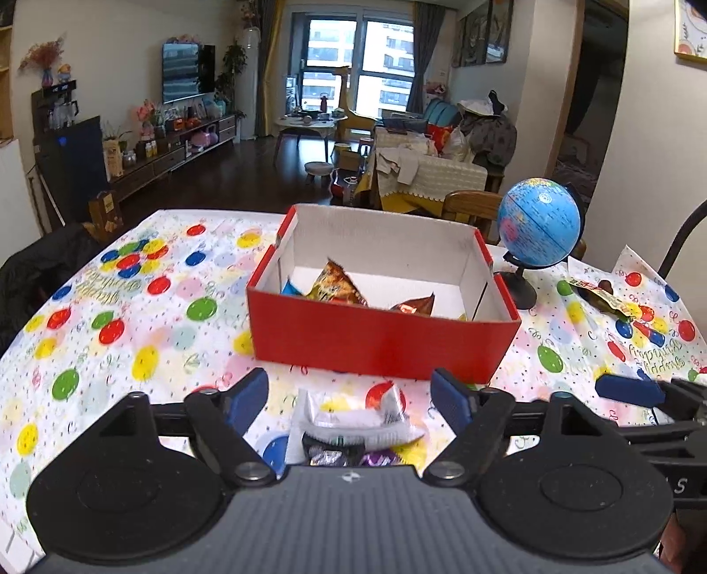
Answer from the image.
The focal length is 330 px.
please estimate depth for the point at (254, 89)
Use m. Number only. 3.9
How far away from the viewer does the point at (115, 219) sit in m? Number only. 2.0
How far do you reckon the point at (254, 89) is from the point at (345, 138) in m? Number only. 1.5
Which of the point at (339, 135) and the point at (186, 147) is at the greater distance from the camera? point at (339, 135)
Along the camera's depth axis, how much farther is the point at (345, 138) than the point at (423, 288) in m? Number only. 3.7
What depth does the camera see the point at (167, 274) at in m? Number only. 0.5
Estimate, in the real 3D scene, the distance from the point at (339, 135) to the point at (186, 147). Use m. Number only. 2.0
